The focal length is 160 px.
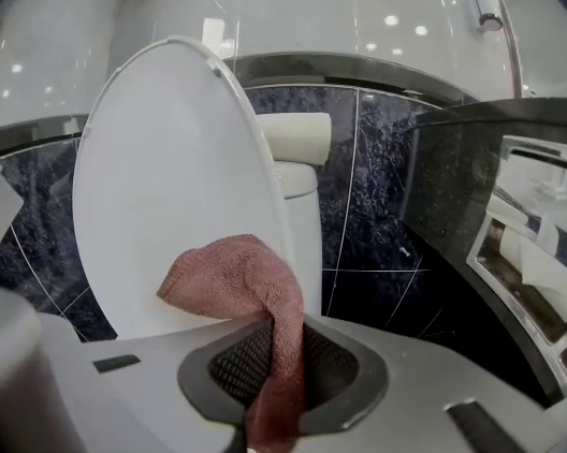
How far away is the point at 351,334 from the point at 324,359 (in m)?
0.019

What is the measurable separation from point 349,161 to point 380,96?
0.459 feet

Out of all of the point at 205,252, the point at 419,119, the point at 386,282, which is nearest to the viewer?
the point at 205,252

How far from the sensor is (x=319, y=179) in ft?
1.012

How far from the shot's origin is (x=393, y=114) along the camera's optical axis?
0.757 ft

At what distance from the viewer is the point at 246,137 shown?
98 mm

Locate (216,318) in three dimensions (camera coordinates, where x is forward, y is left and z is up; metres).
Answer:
(0.101, 0.048, -0.064)

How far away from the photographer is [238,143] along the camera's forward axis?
101 millimetres

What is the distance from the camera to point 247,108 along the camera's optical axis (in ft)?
0.297

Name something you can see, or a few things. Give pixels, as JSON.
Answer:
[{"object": "lid", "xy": [170, 187]}]

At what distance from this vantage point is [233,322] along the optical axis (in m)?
0.086

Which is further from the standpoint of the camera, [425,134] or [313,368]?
[425,134]

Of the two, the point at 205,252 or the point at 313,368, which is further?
the point at 205,252

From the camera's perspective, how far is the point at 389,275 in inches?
15.13

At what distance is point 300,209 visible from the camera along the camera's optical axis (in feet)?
0.588

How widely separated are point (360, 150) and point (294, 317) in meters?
0.303

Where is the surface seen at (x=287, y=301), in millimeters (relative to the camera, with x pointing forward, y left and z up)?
(91, -2, -45)

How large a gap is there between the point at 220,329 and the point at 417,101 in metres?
0.433
